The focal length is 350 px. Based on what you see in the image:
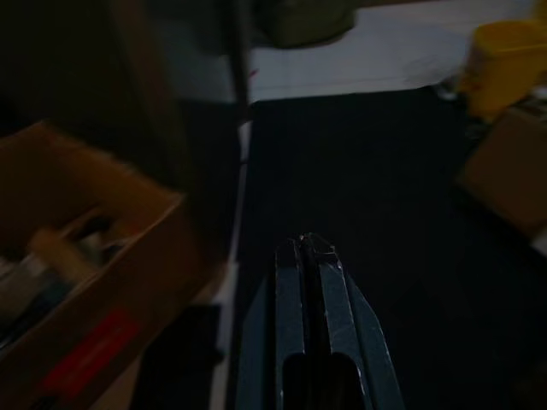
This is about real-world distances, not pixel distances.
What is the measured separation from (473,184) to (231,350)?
799mm

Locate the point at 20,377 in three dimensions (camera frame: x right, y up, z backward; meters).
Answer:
(-0.217, -0.148, -0.299)

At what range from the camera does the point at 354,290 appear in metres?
0.09

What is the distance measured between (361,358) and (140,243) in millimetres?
324

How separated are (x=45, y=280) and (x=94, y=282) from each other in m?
0.15

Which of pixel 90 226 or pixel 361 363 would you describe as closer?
pixel 361 363

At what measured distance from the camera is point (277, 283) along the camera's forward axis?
8.1cm

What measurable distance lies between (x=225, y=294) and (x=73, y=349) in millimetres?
574

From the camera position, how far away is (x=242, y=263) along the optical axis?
3.141 ft

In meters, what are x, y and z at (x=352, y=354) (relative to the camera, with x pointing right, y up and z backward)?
(0.014, -0.028, -0.066)

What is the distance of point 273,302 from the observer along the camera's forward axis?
7.9 centimetres

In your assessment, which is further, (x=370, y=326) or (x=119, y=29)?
(x=119, y=29)

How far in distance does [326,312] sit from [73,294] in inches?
12.35

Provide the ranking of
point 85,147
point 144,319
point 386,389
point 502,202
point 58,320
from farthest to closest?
point 502,202 → point 85,147 → point 144,319 → point 58,320 → point 386,389

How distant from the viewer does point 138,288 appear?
376 millimetres

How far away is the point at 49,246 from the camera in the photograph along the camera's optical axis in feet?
1.63

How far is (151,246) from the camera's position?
1.199 ft

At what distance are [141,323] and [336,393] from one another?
39.5 cm

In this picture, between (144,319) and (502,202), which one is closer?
(144,319)

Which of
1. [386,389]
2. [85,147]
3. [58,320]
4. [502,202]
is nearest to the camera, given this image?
[386,389]

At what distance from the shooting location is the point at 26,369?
0.30 meters

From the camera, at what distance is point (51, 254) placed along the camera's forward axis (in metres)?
0.48

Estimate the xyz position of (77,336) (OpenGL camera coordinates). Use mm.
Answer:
(-190, -128, -334)
